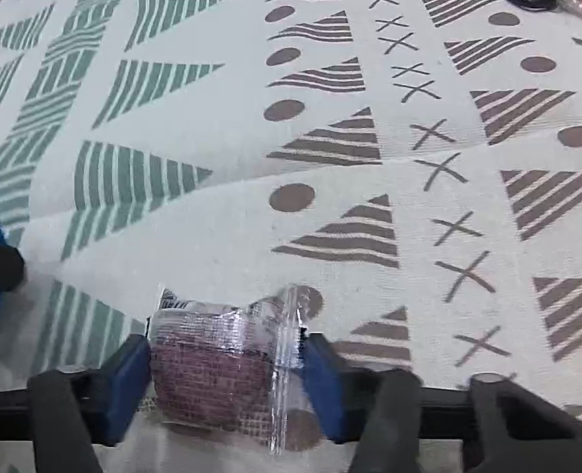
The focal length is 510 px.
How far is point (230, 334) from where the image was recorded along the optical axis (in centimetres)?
13.2

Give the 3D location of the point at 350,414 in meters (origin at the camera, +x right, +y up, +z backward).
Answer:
(0.012, -0.034, -0.093)

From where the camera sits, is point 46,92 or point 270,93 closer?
point 270,93

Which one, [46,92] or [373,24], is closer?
[373,24]

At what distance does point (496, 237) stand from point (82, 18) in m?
0.38

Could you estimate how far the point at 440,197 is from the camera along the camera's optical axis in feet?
0.63

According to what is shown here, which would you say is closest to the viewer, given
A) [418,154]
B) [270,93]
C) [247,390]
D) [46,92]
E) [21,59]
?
[247,390]

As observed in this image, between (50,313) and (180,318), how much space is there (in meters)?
0.10

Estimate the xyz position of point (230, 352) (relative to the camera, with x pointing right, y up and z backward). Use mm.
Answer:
(-15, -30, -130)

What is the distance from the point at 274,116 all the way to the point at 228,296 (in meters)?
0.09

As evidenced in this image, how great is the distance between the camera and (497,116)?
0.676 ft

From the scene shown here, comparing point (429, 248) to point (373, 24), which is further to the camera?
point (373, 24)

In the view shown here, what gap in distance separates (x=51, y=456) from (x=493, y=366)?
0.13m

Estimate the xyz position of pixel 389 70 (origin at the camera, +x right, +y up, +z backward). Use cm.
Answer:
(5.0, 8.1, -23.9)

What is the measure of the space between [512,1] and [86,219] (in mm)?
262

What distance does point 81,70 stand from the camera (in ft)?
1.05

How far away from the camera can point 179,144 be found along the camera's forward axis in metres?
0.24

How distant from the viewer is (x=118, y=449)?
15.4cm

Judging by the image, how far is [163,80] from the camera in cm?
28.1

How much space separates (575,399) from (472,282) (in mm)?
55

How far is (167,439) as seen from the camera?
153mm

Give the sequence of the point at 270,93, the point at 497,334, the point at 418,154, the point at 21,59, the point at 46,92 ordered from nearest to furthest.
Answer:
the point at 497,334, the point at 418,154, the point at 270,93, the point at 46,92, the point at 21,59

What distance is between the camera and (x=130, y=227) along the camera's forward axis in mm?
218
